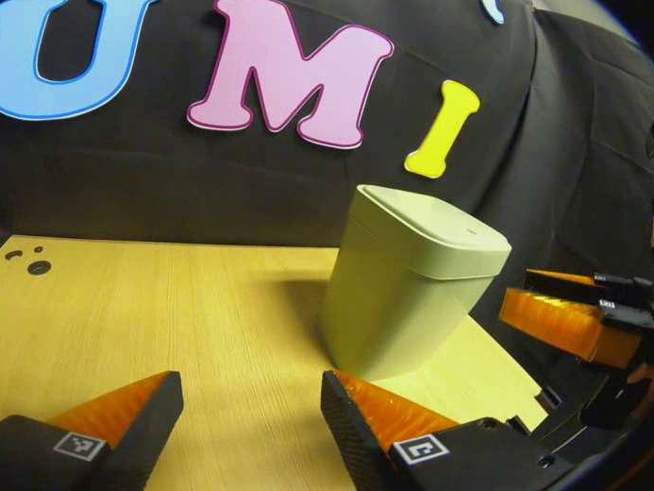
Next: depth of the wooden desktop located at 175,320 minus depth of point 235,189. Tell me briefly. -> Looks like -0.148 m.
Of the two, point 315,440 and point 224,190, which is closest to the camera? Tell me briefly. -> Closer: point 315,440
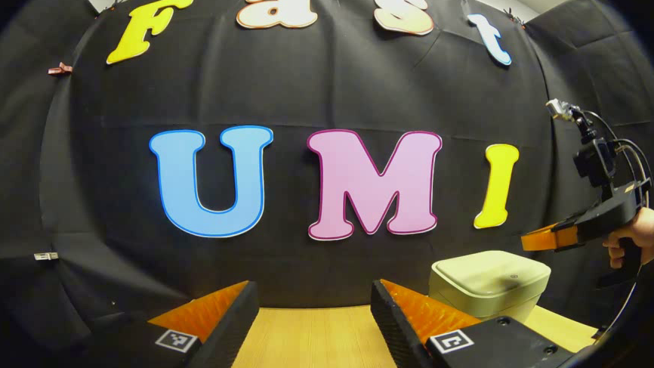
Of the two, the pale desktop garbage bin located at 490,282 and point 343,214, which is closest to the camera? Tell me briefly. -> Closer: the pale desktop garbage bin located at 490,282
